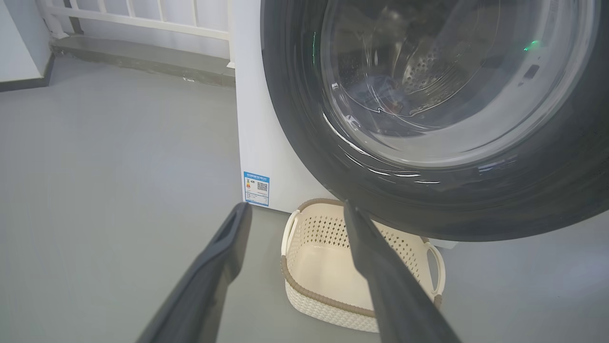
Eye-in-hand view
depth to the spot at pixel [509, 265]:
610 mm
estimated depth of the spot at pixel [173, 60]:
1039 mm
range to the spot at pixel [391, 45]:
389 mm
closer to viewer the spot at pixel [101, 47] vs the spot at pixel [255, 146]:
the spot at pixel [255, 146]
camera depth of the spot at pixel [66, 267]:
456 mm
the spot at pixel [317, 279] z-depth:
521 mm
